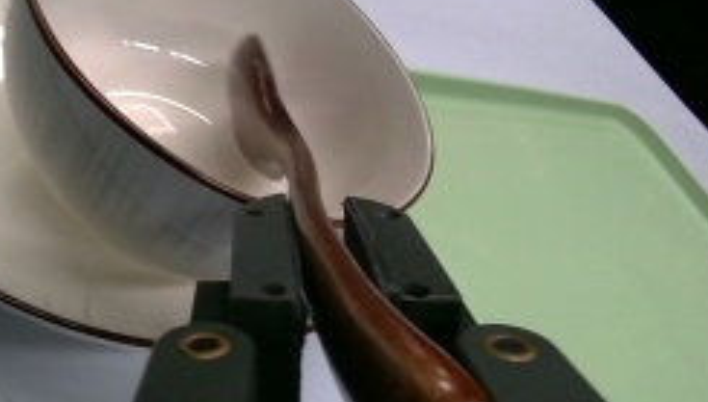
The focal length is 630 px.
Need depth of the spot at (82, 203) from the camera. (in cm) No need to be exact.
13cm.

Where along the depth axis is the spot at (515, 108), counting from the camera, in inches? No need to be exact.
17in.

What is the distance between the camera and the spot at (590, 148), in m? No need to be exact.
0.46m.

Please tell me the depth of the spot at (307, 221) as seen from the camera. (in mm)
99mm.

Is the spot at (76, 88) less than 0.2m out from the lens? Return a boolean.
True

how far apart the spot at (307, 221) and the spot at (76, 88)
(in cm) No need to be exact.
5cm.

